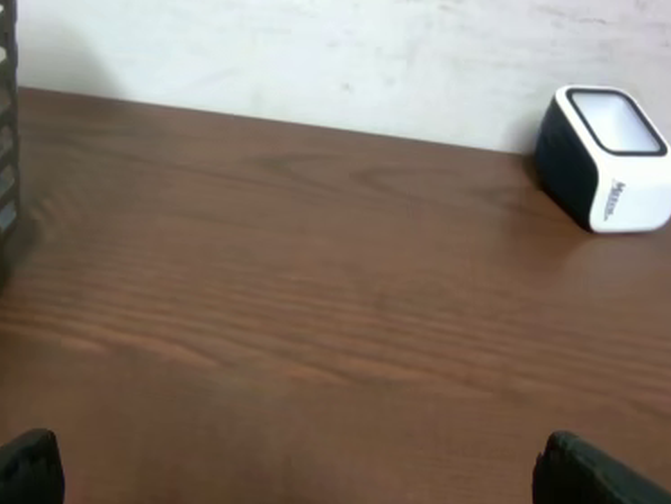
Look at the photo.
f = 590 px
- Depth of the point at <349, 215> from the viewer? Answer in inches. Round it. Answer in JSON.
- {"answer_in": 19}
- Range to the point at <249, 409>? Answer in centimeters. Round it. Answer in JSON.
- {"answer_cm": 30}
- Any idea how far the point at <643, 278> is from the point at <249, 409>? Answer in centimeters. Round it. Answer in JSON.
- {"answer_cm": 33}
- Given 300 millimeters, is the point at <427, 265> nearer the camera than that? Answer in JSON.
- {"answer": false}
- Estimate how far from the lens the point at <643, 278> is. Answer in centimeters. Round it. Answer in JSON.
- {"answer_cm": 46}
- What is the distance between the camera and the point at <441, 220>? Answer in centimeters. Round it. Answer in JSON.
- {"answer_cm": 49}
